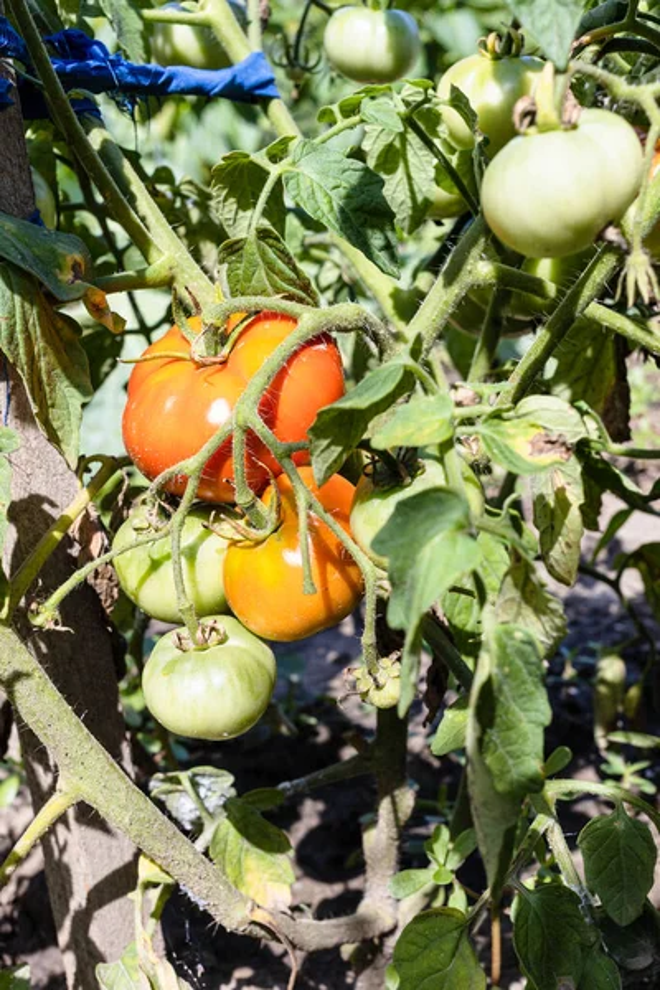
The 3D distance between the cluster of tomatoes at pixel x=223, y=560 and the green leaf at pixel x=504, y=741 comes to 23.1 centimetres.
From where the picture was taken, the serrated leaf at pixel x=423, y=566 is about 54.2 centimetres away.
Looking through the camera, the green unripe tomato at pixel x=563, y=185 is about 54.9 centimetres away.
Between the green leaf at pixel x=504, y=741 and the cluster of tomatoes at pixel x=223, y=560, the object deeper in the scene is the cluster of tomatoes.
As far as I can tell, the ripe red tomato at pixel x=213, y=398 is 71.3 centimetres from the camera.
